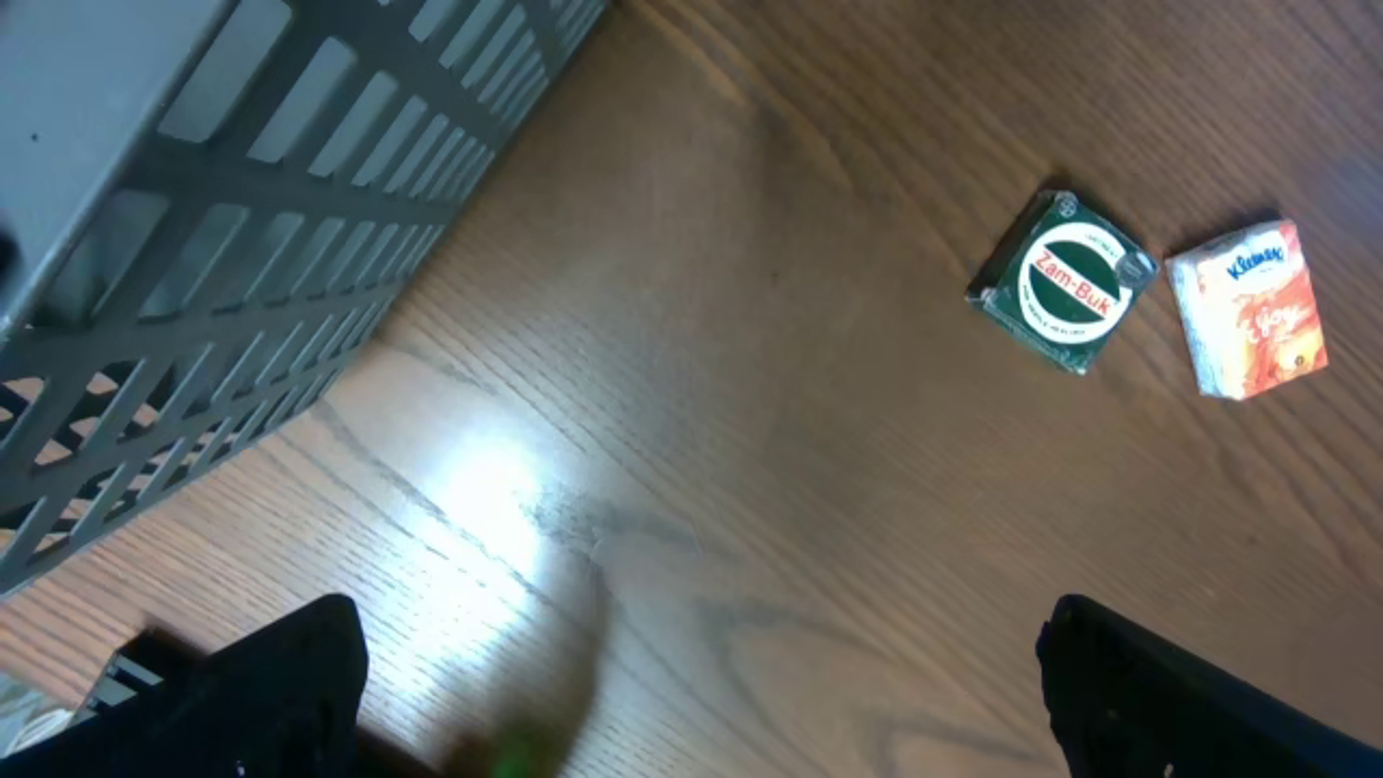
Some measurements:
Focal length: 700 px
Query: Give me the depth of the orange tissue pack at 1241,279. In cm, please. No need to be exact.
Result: It's roughly 32 cm from the lens.
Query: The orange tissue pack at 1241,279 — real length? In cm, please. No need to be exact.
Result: It measures roughly 8 cm.
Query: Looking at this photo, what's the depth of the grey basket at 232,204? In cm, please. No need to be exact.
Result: It's about 13 cm away.
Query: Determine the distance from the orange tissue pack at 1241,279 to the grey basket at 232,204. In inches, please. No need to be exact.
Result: Straight line: 15 in.
